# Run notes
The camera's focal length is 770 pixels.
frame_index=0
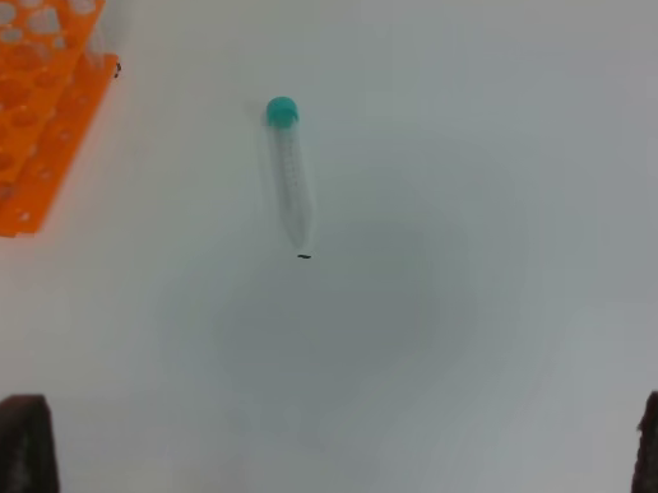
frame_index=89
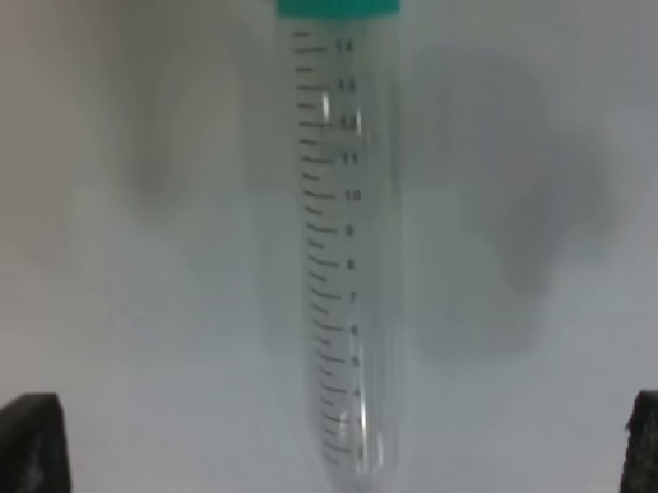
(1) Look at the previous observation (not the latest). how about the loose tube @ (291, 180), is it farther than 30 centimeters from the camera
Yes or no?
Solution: yes
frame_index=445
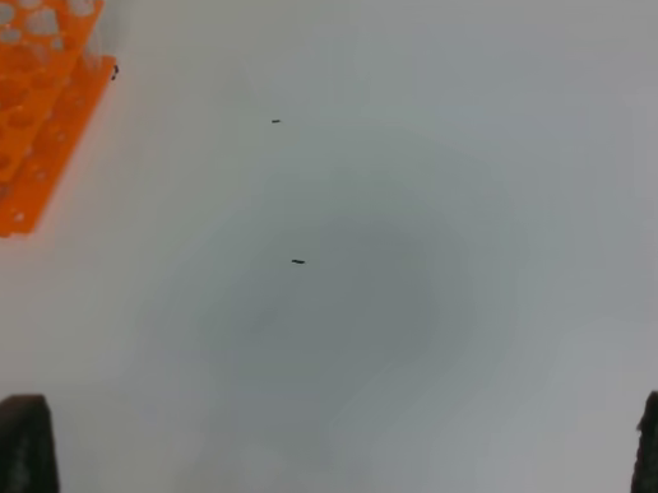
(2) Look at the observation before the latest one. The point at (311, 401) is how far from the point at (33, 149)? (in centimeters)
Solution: 7.4
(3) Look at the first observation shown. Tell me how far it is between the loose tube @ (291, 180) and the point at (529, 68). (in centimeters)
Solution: 21.8
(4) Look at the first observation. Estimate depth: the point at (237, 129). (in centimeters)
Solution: 54.9
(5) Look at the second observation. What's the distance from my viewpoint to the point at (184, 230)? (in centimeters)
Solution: 15.4
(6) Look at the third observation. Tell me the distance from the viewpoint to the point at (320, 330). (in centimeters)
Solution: 44.4
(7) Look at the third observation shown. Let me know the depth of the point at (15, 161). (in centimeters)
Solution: 45.2
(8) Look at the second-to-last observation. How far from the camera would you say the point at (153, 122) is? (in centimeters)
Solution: 15.0
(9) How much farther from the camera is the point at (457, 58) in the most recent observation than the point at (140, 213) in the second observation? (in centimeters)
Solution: 46.3
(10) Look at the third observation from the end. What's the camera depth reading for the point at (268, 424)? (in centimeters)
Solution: 40.4
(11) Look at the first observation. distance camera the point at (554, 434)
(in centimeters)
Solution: 40.5
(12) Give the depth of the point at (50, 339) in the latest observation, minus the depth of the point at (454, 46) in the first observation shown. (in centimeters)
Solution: -18.3
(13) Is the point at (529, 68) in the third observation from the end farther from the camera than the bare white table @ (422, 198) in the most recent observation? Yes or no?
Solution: yes
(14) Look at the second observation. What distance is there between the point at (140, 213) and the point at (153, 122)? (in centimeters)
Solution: 1.8
